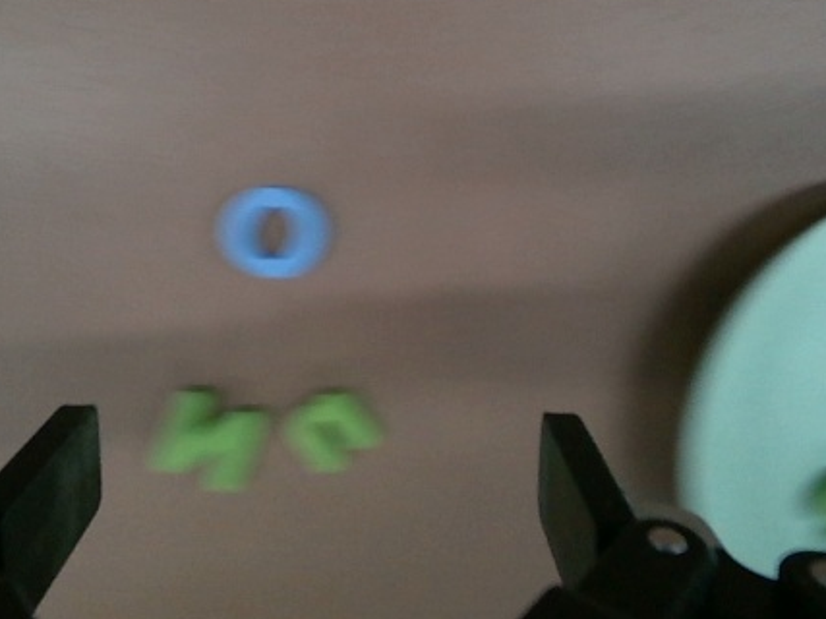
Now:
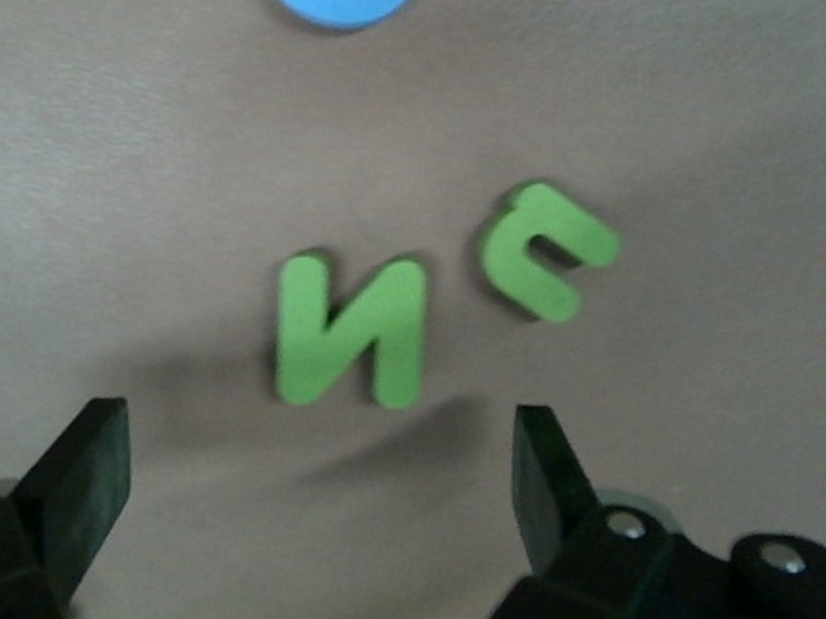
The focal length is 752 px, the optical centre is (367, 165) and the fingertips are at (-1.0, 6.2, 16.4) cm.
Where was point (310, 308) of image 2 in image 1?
[195, 418]
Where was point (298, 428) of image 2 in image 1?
[169, 487]
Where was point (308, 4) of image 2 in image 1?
[237, 258]
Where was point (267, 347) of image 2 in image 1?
[163, 431]
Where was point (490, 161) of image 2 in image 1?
[322, 369]
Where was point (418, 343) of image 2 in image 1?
[254, 459]
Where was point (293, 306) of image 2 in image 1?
[184, 414]
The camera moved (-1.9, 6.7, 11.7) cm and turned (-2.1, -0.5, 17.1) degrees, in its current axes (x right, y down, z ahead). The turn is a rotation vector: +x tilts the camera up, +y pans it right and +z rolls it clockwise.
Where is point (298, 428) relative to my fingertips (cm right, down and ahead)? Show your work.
Match in image 1: (169, 487)
Lens distortion: small
Corrected for the turn = (169, 487) rotated by (2.1, 0.5, -17.1) degrees = (276, 497)
Parallax in y = 497 - 428 = 69 px
Pixels from centre = 497 - 165 = 332 px
Depth = (focal length · move down - pixels from centre · move ahead) / parallax = (752 · 6.7 - 332 · 11.7) / 69 = (5038.4 - 3884.4) / 69 = 1154 / 69 = 16.7 cm
Right of the camera = (x - centre x) · depth / focal length = (298 - 367) · 16.7 / 752 = -1.5 cm
Down from the camera = (y - centre y) · depth / focal length = (428 - 165) · 16.7 / 752 = 5.8 cm
From the fingertips = (right, down, depth) - fingertips = (-1.5, 5.8, 16.7) - (-1.0, 6.2, 16.4) = (-0.5, -0.4, 0.3) cm
Would the fingertips close on that exact spot? yes
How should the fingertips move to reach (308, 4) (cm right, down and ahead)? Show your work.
Match in image 1: (237, 258)
Lens distortion: small
Corrected for the turn = (237, 258) rotated by (2.1, 0.5, -17.1) degrees = (273, 263)
Parallax in y = 263 - 4 = 259 px
Pixels from centre = 263 - 165 = 98 px
Depth = (focal length · move down - pixels from centre · move ahead) / parallax = (752 · 6.7 - 98 · 11.7) / 259 = (5038.4 - 1146.6) / 259 = 3891.8 / 259 = 15.0 cm
Right of the camera = (x - centre x) · depth / focal length = (308 - 367) · 15.0 / 752 = -1.2 cm
Down from the camera = (y - centre y) · depth / focal length = (4 - 165) · 15.0 / 752 = -3.2 cm
From the fingertips = (right, down, depth) - fingertips = (-1.2, -3.2, 15.0) - (-1.0, 6.2, 16.4) = (-0.2, -9.4, -1.4) cm
Would the fingertips close on that exact spot? no
